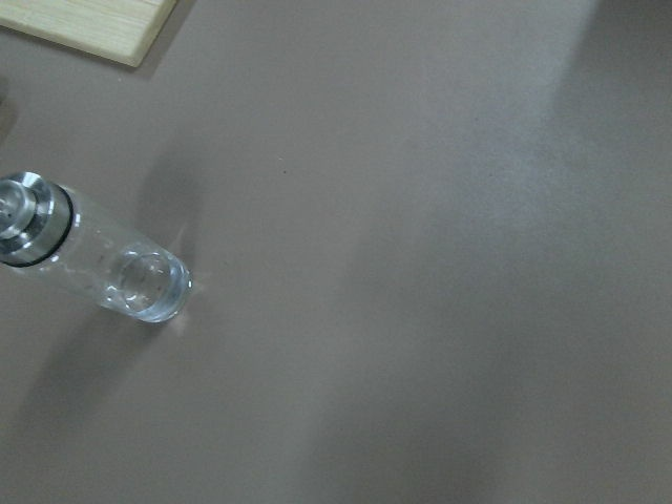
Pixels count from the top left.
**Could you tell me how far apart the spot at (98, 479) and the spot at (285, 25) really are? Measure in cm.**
43.8

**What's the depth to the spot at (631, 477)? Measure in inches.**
13.0

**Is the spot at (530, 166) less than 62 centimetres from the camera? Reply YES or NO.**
YES

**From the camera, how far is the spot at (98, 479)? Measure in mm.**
384

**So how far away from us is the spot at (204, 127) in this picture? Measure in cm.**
46.1

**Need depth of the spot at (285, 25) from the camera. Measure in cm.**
48.0

